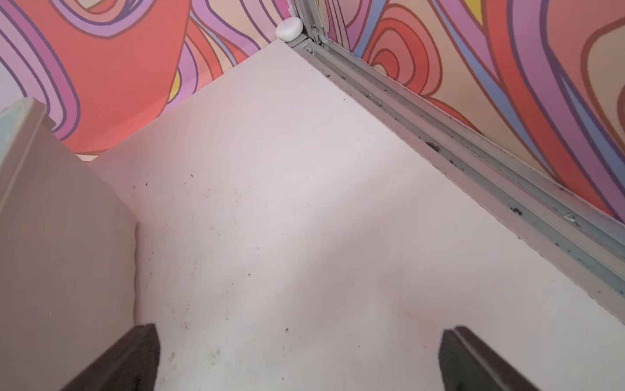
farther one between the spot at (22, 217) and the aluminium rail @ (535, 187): the aluminium rail @ (535, 187)
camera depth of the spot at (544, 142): 23 cm
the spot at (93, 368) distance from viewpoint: 8 cm
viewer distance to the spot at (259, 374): 21 cm
